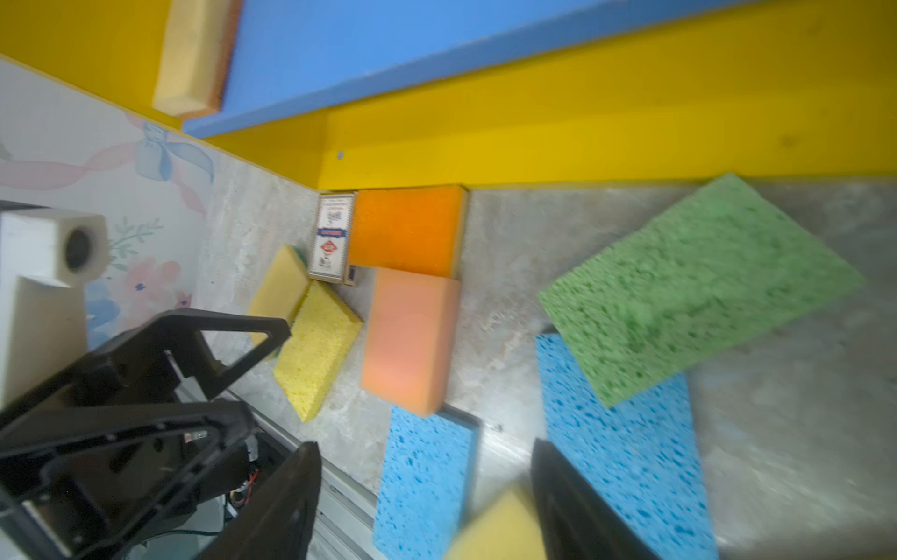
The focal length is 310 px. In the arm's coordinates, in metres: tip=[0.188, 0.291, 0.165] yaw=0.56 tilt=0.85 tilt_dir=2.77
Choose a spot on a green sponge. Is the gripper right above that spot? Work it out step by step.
Green sponge: pixel (699, 290)
Going straight down, the gripper lands at: (537, 395)
Gap right in the picture ≈ 0.086 m
Gap up in the picture ≈ 0.056 m
Picture right, in the arm's axes = (cos(yaw), sin(yaw)) = (cos(0.56), sin(0.56)) = (0.847, 0.531)
Picture up, in the arm's axes = (-sin(yaw), cos(yaw)) = (-0.531, 0.847)
Move = gap right × picture right + gap up × picture up = 0.086 × (0.847, 0.531) + 0.056 × (-0.531, 0.847) = (0.043, 0.093) m
Target = tip + move = (0.188, 0.291) + (0.043, 0.093) = (0.231, 0.384) m
Distance to move = √(0.043² + 0.093²) = 0.102 m
Lined up (within 0.02 m)? 0.102 ≥ 0.02, so no
